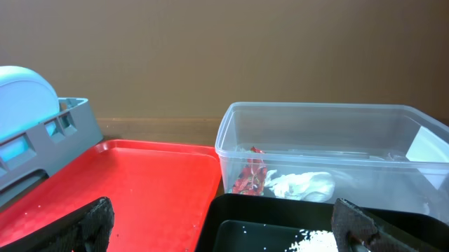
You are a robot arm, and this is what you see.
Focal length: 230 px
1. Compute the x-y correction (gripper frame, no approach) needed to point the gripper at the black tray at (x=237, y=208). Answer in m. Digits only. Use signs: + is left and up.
[-0.020, -0.161]
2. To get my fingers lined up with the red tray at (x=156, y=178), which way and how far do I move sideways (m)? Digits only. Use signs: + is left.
+0.119
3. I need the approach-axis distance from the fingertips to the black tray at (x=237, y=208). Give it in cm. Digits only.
16.3
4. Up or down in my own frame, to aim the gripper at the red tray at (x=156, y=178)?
down
